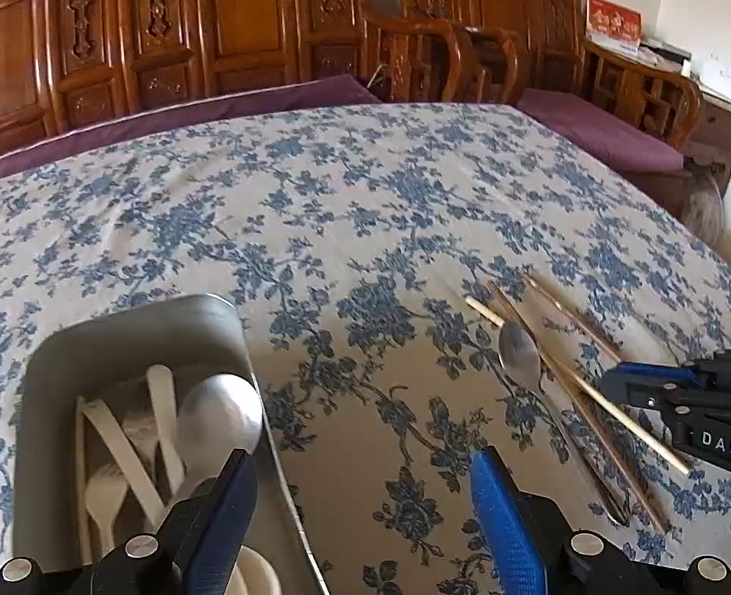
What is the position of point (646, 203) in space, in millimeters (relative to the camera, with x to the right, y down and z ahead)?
(359, -130, 491)

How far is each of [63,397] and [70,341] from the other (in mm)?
34

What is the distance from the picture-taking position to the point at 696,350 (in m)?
0.293

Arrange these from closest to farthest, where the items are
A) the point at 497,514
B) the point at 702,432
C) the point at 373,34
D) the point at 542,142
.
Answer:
the point at 497,514
the point at 702,432
the point at 542,142
the point at 373,34

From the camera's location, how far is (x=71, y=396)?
21.7 cm

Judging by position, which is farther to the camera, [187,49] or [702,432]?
[187,49]

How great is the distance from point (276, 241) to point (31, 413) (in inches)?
9.19

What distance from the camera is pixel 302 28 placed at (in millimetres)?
1104

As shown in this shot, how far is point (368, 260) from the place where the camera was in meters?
0.350

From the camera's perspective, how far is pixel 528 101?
1.110 m

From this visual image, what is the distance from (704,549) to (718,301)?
0.899 feet

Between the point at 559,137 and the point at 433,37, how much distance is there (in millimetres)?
396

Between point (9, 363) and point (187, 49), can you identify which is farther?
point (187, 49)

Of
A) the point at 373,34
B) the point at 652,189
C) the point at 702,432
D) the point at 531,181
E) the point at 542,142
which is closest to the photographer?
the point at 702,432

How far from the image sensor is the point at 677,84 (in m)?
0.992

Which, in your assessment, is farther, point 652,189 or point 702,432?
point 652,189

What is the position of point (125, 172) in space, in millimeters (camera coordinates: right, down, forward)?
(-289, -159, 481)

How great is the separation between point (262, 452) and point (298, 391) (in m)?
0.046

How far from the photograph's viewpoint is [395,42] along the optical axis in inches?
38.39

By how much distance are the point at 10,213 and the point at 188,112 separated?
669 mm

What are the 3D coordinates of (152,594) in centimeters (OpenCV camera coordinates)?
(-3.7, 5.0, 5.9)

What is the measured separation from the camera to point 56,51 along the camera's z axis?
89.3 cm

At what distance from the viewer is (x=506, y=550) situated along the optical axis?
0.270 feet
